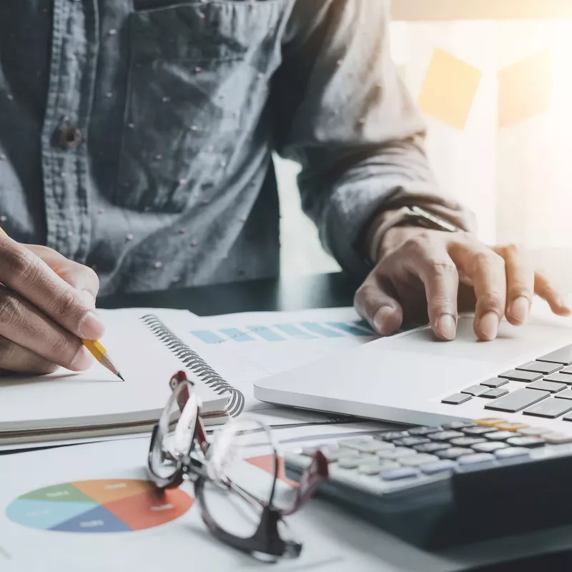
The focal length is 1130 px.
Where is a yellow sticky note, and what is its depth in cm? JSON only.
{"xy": [449, 89], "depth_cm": 125.5}
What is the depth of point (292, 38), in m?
0.833
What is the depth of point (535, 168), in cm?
129.0
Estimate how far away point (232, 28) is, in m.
0.790
